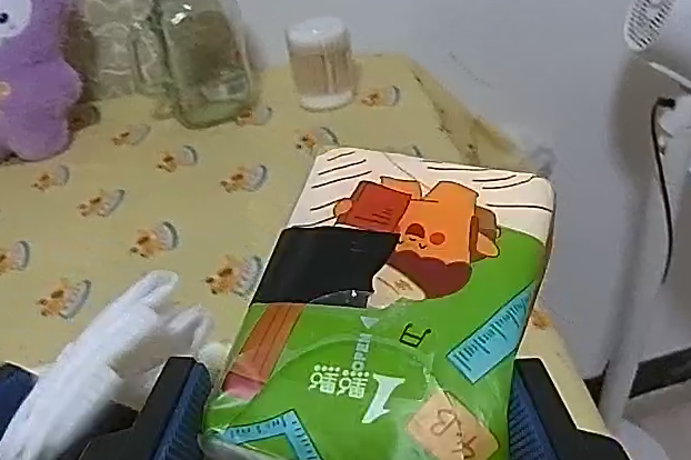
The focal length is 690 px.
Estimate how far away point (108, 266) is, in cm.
44.0
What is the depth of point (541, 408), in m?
0.099
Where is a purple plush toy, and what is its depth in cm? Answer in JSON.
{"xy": [16, 91], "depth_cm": 55.8}
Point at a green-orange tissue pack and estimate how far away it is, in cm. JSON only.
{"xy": [361, 397], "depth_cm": 10.8}
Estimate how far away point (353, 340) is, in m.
0.114
